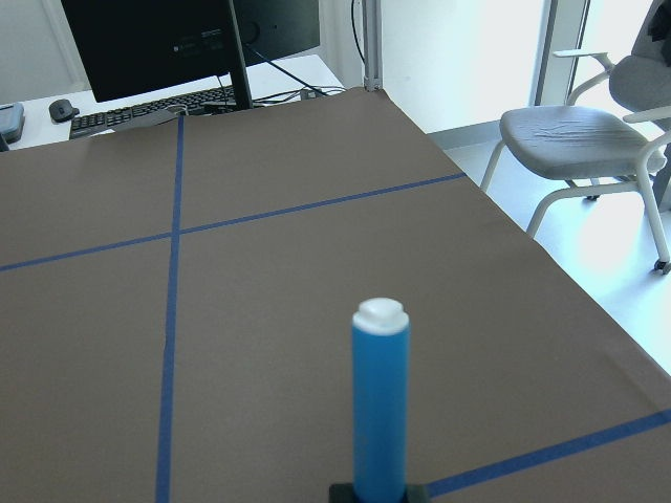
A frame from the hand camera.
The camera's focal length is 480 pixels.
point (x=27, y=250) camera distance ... 24.5 inches
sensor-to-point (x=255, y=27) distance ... 41.7 inches
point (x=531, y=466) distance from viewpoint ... 13.6 inches
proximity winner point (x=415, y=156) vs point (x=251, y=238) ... point (x=251, y=238)
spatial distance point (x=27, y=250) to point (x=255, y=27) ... 27.3 inches
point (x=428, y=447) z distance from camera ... 14.3 inches
